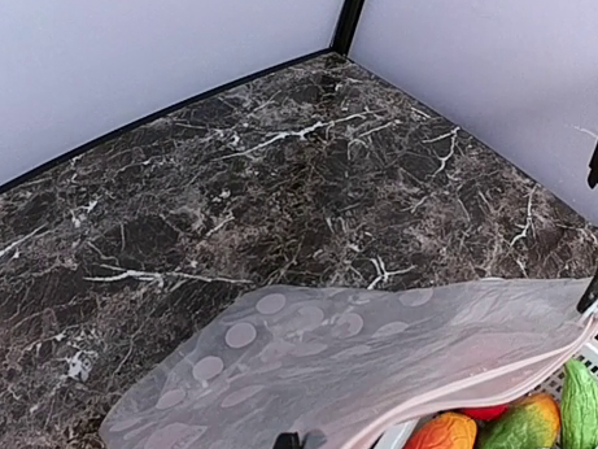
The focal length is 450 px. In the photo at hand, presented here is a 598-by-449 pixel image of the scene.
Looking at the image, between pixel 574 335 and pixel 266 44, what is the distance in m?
0.711

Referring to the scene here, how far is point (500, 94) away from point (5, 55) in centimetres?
78.1

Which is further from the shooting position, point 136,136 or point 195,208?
point 136,136

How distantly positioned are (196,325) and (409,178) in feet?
1.213

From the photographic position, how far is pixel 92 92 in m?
0.510

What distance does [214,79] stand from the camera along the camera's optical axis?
2.248 feet

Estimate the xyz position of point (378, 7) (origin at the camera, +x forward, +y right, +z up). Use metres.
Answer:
(0.820, 0.162, 0.439)

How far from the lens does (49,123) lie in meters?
0.485

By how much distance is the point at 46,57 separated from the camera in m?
0.424

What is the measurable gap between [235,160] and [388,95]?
13.92 inches

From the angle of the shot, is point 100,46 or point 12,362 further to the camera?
point 100,46

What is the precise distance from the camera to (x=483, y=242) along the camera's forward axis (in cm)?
56.8

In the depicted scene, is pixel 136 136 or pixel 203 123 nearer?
pixel 136 136

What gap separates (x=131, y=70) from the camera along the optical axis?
541mm

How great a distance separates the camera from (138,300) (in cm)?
40.7

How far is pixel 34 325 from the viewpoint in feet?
1.181

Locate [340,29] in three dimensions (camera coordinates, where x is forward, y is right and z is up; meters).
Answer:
(0.872, 0.088, 0.409)

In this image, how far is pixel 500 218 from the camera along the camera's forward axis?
0.613m

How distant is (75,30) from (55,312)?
1.031ft

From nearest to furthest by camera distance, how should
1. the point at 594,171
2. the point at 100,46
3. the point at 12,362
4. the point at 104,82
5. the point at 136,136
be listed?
the point at 594,171 → the point at 12,362 → the point at 100,46 → the point at 104,82 → the point at 136,136

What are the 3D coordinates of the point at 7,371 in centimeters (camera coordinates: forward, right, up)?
(32.3, -25.9, -13.3)

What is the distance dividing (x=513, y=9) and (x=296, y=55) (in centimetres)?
41.5

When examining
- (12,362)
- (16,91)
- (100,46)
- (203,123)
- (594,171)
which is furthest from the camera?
(203,123)
